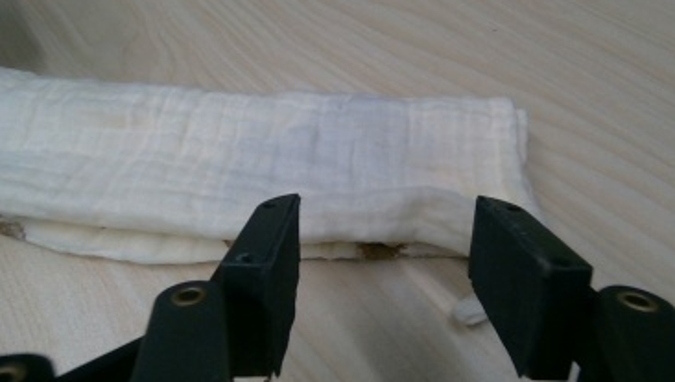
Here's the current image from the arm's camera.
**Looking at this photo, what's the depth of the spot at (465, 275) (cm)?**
About 13.6 centimeters.

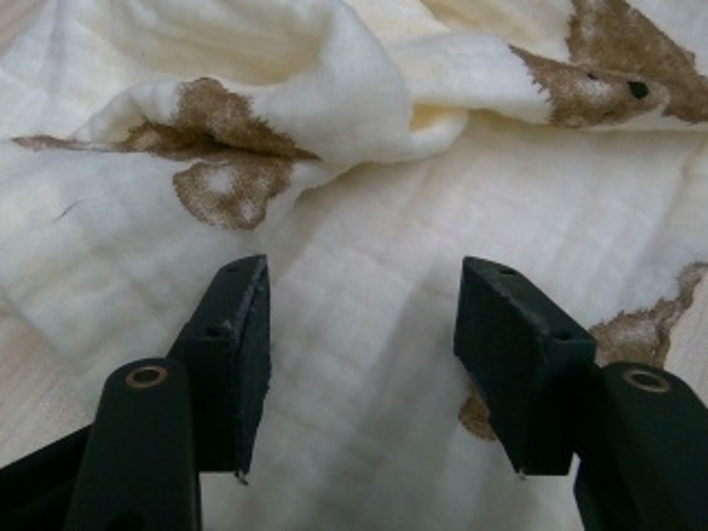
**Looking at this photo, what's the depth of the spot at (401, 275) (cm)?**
About 12.0 centimeters.

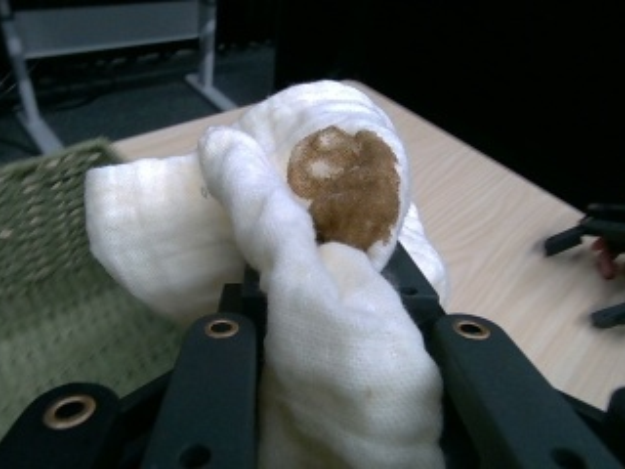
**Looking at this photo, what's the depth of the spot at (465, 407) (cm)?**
About 6.2 centimeters.

